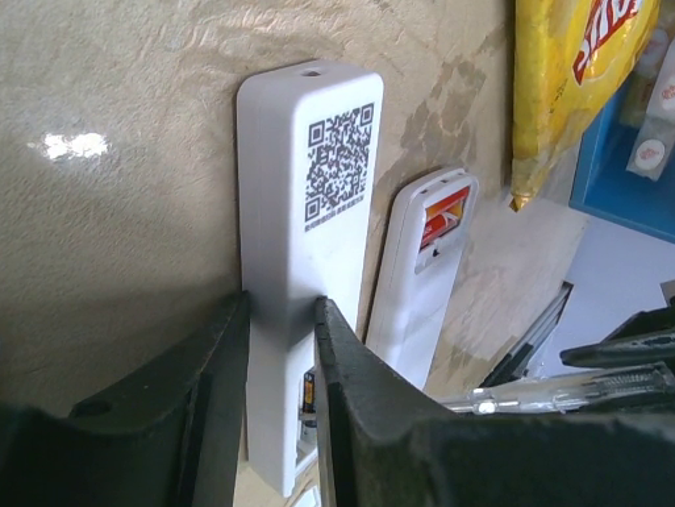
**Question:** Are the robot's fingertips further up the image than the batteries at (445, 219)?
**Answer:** no

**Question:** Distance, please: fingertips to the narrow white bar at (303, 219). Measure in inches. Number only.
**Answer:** 1.4

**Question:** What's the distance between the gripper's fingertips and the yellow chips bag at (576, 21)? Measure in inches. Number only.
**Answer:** 8.2

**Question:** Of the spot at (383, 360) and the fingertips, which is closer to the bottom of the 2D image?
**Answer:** the spot at (383, 360)

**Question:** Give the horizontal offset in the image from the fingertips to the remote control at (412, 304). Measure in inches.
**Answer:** right 2.1

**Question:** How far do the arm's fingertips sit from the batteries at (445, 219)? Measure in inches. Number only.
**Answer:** 4.1

